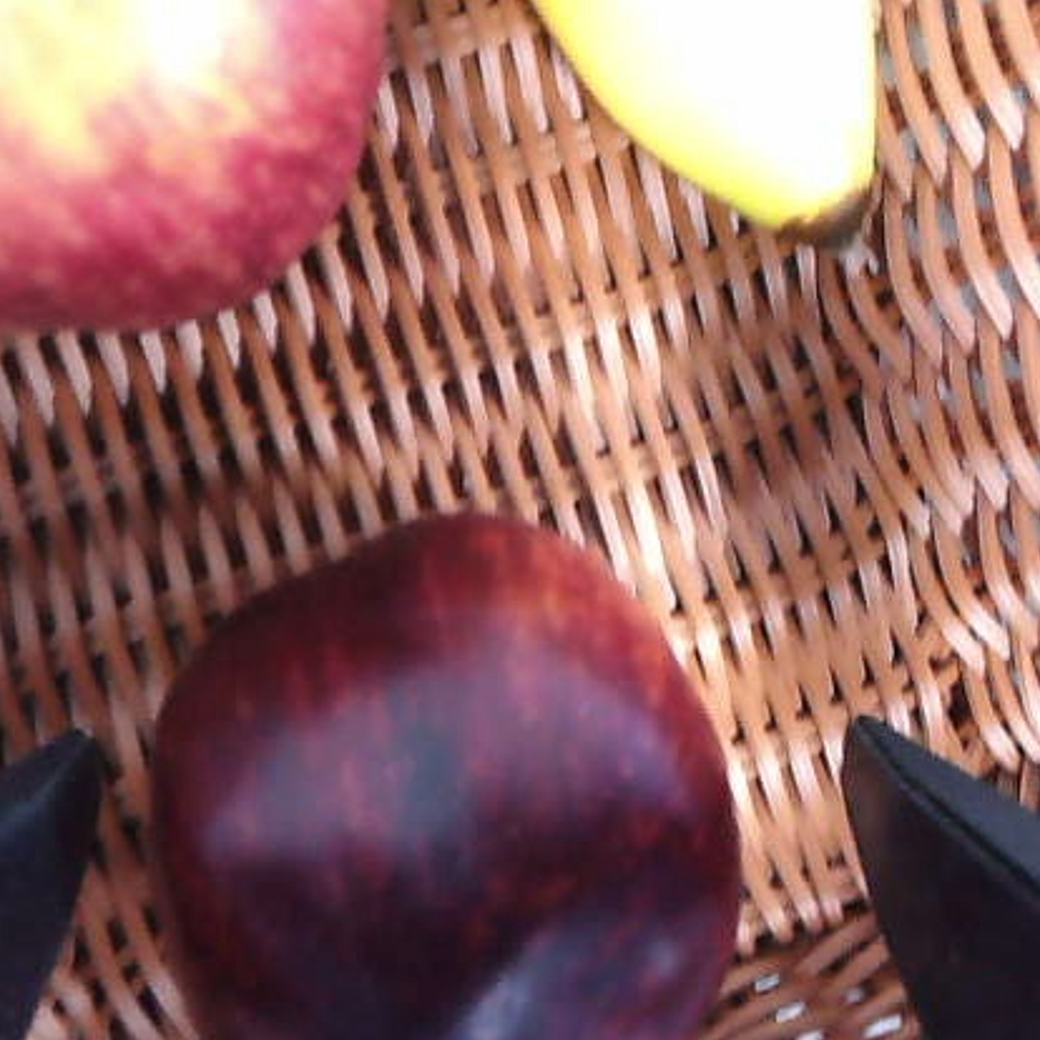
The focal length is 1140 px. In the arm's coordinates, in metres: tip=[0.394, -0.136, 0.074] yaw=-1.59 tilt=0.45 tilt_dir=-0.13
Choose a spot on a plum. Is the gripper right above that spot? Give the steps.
Plum: at (445, 805)
Where the gripper would land: (485, 755)
Offset right in the picture ≈ -0.005 m
Offset up in the picture ≈ 0.000 m
Picture right, in the arm's axes = (cos(yaw), sin(yaw)) = (cos(-1.59), sin(-1.59)) = (-0.019, -1.000)
Picture up, in the arm's axes = (-sin(yaw), cos(yaw)) = (1.000, -0.019)
Move = offset right × picture right + offset up × picture up = -0.005 × (-0.019, -1.000) + 0.000 × (1.000, -0.019) = (0.000, 0.005) m
Goal = tip + move = (0.394, -0.136) + (0.000, 0.005) = (0.394, -0.131) m
Length of the move = √(0.000² + 0.005²) = 0.005 m
Lined up (within 0.02 m)? 0.005 < 0.02, so yes
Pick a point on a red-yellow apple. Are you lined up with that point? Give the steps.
Red-yellow apple: at (8, 89)
Where the gripper would land: (485, 755)
Offset right in the picture ≈ -0.040 m
Offset up in the picture ≈ 0.059 m
Picture right, in the arm's axes = (cos(yaw), sin(yaw)) = (cos(-1.59), sin(-1.59)) = (-0.019, -1.000)
Picture up, in the arm's axes = (-sin(yaw), cos(yaw)) = (1.000, -0.019)
Move = offset right × picture right + offset up × picture up = -0.040 × (-0.019, -1.000) + 0.059 × (1.000, -0.019) = (0.060, 0.039) m
Goal = tip + move = (0.394, -0.136) + (0.060, 0.039) = (0.454, -0.097) m
Length of the move = √(0.060² + 0.039²) = 0.072 m
Lined up (within 0.02 m)? 0.072 ≥ 0.02, so no
